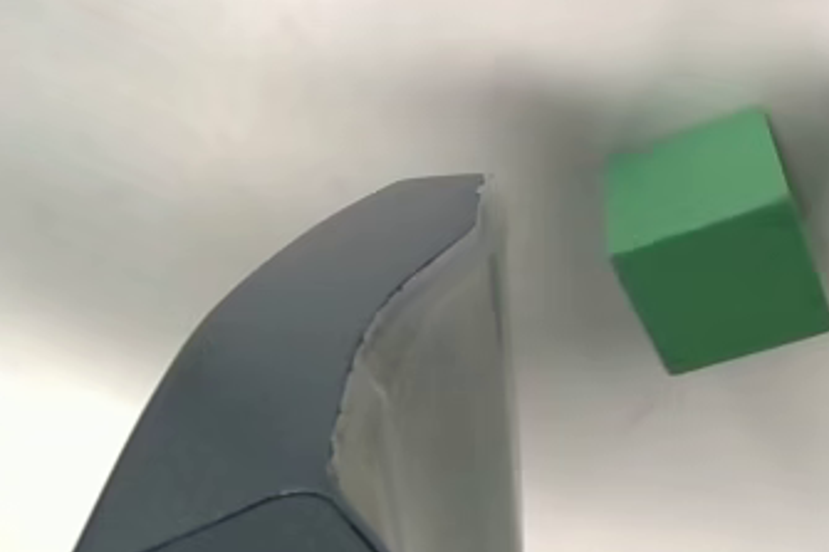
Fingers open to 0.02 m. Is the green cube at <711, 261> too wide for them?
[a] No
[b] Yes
b
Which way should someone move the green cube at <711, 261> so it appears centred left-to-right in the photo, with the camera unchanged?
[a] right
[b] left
b
